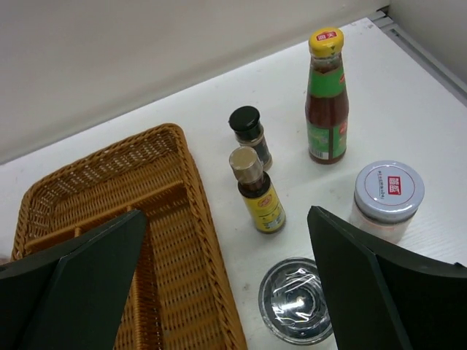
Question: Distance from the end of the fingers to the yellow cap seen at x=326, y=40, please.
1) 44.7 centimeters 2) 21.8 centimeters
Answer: 2) 21.8 centimeters

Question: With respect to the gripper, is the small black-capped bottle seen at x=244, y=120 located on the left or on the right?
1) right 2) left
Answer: 1) right

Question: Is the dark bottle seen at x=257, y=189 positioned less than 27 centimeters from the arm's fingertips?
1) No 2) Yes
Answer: 2) Yes

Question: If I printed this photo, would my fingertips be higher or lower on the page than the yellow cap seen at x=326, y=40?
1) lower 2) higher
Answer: 1) lower

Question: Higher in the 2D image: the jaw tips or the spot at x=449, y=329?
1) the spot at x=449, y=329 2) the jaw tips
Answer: 2) the jaw tips

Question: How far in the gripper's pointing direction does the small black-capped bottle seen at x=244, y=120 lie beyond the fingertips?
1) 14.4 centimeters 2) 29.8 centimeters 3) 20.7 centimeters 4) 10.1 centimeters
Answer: 3) 20.7 centimeters

